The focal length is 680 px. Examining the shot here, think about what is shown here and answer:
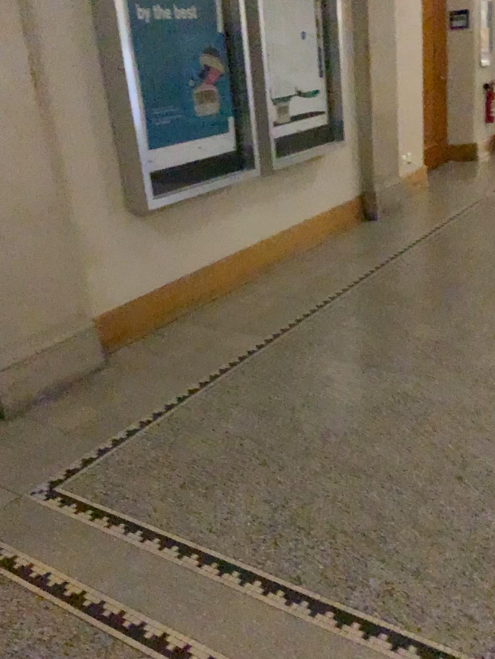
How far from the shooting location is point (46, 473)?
2.70 metres

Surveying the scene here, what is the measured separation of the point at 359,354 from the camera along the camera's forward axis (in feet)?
11.2

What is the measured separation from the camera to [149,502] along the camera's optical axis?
246cm

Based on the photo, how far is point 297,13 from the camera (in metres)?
4.84

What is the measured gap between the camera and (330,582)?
2004mm

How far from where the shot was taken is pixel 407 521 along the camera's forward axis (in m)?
2.21

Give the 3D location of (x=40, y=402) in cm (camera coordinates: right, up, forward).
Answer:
(-98, -34, 327)

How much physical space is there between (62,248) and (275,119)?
80.6 inches

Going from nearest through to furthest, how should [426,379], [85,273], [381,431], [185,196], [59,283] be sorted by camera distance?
[381,431]
[426,379]
[59,283]
[85,273]
[185,196]

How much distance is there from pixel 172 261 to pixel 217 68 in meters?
1.23

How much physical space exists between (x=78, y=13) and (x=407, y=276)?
2500 millimetres

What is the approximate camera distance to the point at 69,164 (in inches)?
134

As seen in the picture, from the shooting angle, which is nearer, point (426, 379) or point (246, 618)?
point (246, 618)

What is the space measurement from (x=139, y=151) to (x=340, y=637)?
2692mm

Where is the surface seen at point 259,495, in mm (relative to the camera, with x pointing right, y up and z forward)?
(42, -586, 2433)

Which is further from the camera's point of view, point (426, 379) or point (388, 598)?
point (426, 379)

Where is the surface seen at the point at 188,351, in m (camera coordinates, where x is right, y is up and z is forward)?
(-0.32, -0.12, 3.68)

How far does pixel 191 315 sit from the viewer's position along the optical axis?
165 inches

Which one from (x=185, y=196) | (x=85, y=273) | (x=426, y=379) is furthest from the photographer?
(x=185, y=196)

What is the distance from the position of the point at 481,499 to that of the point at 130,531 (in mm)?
1172

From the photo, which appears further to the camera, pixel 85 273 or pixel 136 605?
pixel 85 273

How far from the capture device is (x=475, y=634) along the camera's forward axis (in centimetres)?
178

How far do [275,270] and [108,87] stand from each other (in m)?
1.85
